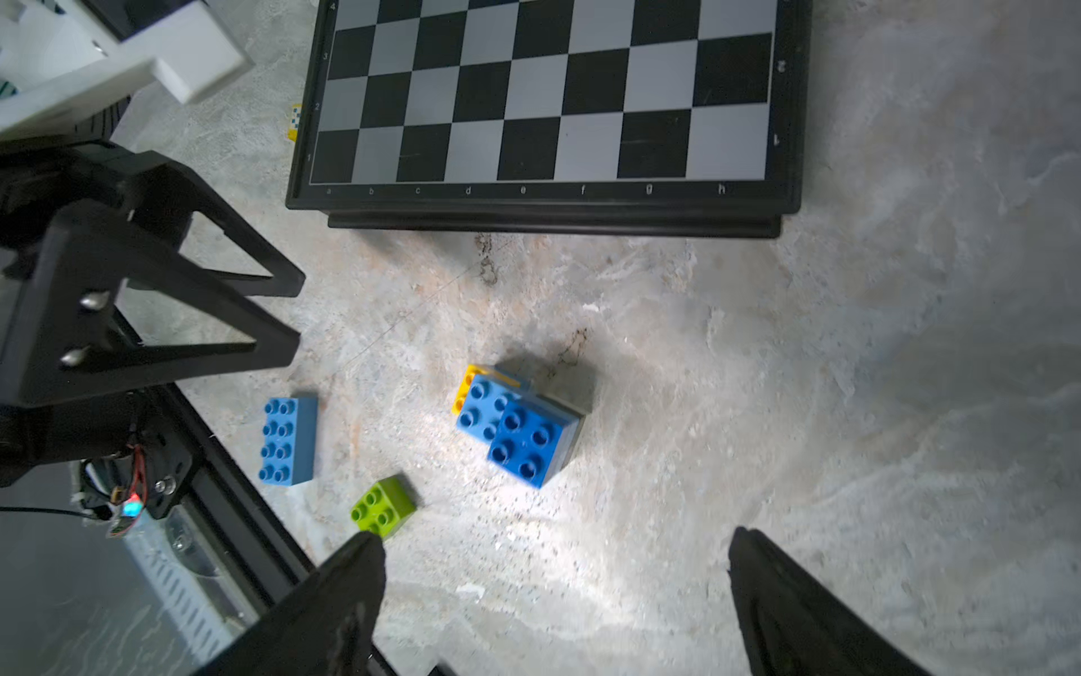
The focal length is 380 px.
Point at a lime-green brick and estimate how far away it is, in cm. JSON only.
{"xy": [380, 510], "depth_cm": 27.6}
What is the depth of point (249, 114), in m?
0.357
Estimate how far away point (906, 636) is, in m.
0.207
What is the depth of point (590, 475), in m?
0.256
